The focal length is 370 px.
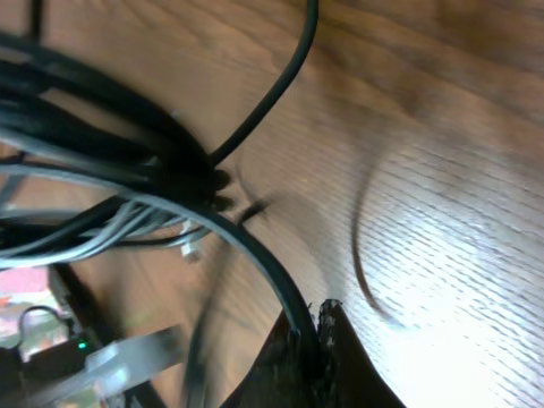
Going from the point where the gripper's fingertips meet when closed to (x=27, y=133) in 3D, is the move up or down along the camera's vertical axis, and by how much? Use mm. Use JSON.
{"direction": "up", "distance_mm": 52}

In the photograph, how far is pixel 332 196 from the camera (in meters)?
0.207

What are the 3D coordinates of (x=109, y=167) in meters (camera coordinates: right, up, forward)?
(-0.046, 0.011, 0.109)

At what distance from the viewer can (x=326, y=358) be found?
0.069 meters

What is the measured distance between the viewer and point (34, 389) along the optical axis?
1.466ft

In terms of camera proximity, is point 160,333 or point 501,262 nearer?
point 501,262

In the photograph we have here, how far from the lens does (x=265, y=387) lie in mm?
61

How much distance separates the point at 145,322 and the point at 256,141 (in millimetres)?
284

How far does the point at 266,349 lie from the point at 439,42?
0.145 meters

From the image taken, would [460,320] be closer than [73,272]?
Yes

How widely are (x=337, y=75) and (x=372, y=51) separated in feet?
0.075

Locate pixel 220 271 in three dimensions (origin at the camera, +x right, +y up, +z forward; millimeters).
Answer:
(-41, -54, 301)

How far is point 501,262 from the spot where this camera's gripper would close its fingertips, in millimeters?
103

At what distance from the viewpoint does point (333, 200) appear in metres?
0.207

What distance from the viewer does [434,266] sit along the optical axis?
16.8cm

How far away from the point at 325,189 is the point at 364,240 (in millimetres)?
37

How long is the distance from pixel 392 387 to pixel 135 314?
336mm

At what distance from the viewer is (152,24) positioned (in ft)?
1.038

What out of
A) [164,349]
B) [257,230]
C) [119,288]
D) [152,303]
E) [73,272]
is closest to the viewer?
[257,230]

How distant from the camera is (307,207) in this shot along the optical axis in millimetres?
221

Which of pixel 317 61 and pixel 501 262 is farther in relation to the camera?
pixel 317 61

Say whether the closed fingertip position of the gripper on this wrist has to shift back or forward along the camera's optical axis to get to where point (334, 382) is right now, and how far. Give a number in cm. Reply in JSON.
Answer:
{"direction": "back", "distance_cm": 3.3}

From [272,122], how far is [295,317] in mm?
166

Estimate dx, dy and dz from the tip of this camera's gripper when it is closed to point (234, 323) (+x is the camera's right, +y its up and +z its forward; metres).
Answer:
(-0.038, -0.062, 0.204)

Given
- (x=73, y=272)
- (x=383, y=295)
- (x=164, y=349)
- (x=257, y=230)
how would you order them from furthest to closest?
(x=73, y=272) → (x=164, y=349) → (x=257, y=230) → (x=383, y=295)

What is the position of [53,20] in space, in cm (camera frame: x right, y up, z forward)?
(-27.3, 23.0, 48.2)

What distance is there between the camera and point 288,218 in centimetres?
23.5
